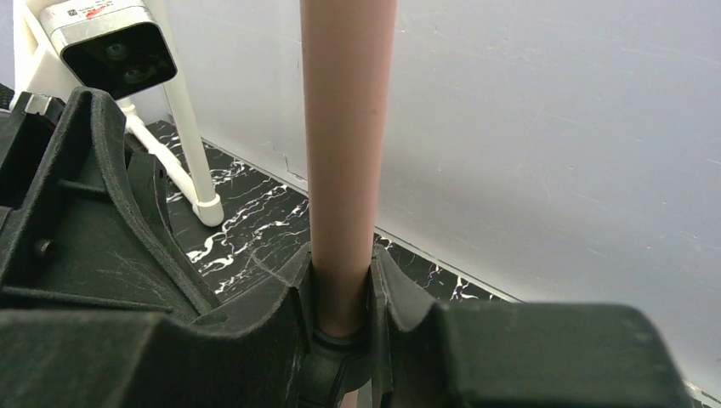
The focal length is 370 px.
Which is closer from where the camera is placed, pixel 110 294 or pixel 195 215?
pixel 110 294

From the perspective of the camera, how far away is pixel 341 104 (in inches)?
2.97

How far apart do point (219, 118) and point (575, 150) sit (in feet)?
2.01

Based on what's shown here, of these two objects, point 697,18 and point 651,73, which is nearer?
point 697,18

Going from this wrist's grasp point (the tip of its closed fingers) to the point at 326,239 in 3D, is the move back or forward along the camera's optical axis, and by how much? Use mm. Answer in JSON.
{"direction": "back", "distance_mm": 48}

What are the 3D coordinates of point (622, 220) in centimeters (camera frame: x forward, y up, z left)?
(38.1, -1.3, -27.3)

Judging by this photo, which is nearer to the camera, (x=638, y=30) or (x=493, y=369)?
(x=493, y=369)

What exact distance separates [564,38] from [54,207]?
1.299ft

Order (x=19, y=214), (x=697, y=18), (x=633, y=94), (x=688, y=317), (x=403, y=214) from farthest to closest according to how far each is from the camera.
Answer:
(x=403, y=214) → (x=688, y=317) → (x=633, y=94) → (x=697, y=18) → (x=19, y=214)

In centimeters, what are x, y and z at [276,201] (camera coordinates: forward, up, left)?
(61.2, 1.0, 14.0)

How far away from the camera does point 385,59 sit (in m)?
0.07

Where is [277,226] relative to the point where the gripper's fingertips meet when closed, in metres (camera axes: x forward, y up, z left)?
(0.417, -0.011, 0.121)

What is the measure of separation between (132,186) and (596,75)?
0.38 m

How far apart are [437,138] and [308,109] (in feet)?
1.32

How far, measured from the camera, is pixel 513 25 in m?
0.36

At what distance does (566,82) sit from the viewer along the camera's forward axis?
1.161ft

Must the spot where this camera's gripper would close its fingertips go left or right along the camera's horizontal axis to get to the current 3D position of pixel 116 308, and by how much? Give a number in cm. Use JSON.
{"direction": "left", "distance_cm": 7.8}

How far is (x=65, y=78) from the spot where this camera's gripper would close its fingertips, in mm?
146

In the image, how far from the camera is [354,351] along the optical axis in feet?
0.42

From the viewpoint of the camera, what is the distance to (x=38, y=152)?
14.1 cm

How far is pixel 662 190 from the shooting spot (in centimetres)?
34.8

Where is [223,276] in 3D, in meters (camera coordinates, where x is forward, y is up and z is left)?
(0.488, -0.091, 0.183)

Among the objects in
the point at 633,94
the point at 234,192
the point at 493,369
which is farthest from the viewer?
the point at 234,192

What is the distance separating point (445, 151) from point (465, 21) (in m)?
0.15

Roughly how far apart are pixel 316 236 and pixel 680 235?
0.41 m

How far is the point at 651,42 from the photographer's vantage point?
12.00 inches

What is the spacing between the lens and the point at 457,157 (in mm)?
461
